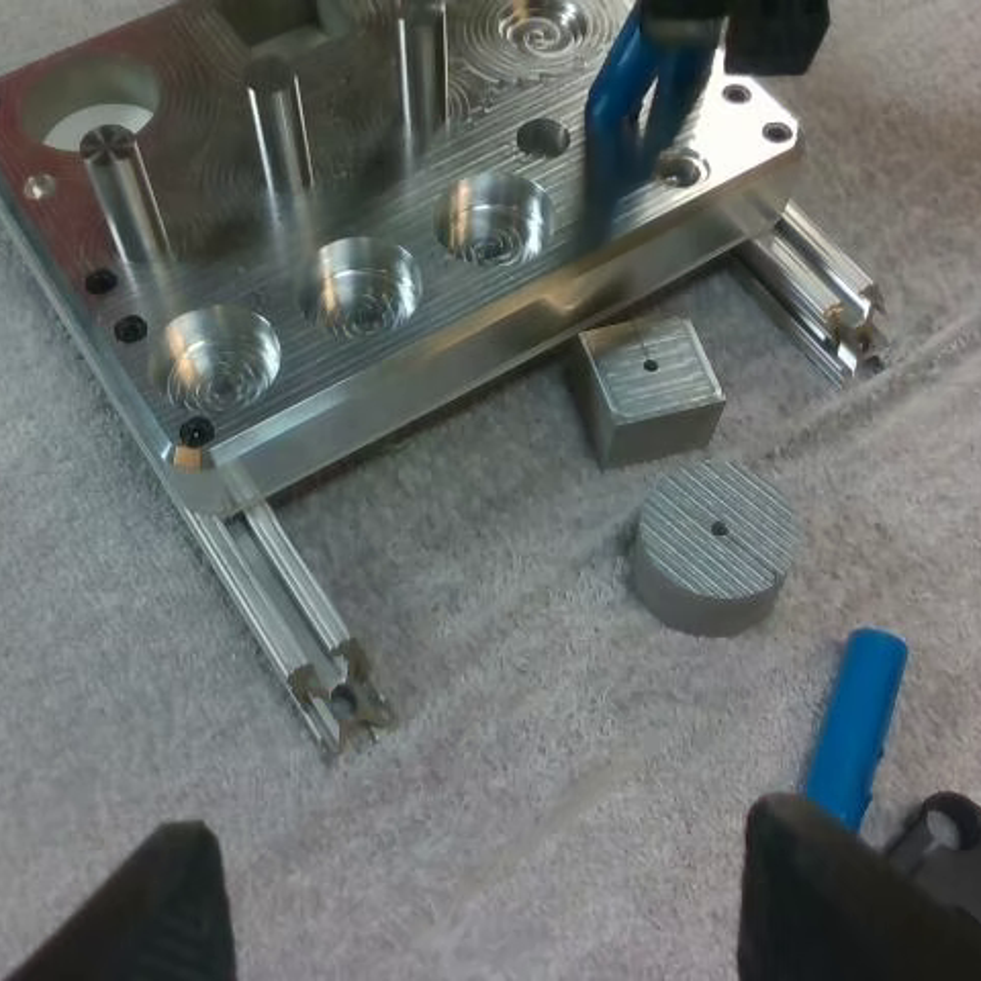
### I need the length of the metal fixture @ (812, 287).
~0.062 meters.

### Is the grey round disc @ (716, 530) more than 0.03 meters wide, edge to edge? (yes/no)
Yes.

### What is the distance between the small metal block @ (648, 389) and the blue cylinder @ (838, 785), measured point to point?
~0.138 meters.

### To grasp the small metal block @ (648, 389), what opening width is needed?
~0.046 meters.

